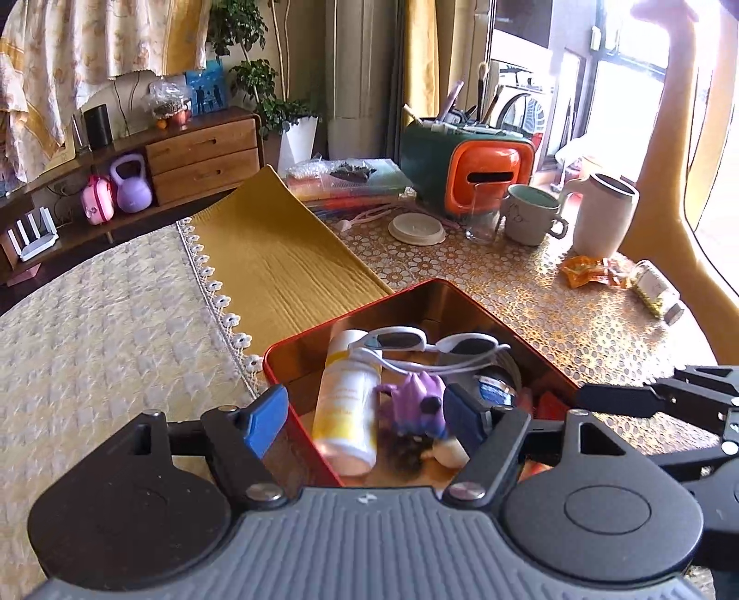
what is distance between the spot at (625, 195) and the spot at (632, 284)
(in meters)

0.140

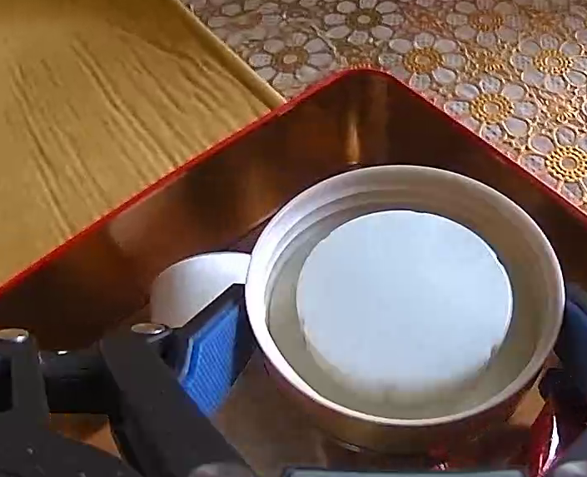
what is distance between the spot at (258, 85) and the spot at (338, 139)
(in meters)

0.087

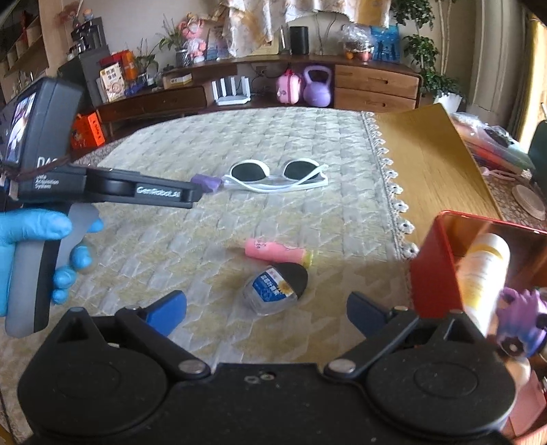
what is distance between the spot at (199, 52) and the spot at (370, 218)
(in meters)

1.939

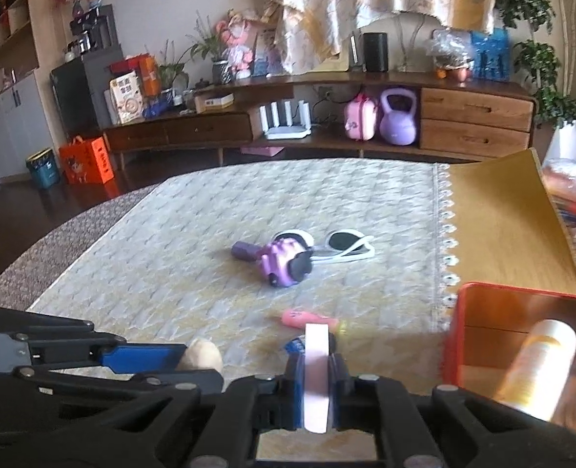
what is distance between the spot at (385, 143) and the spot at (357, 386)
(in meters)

1.679

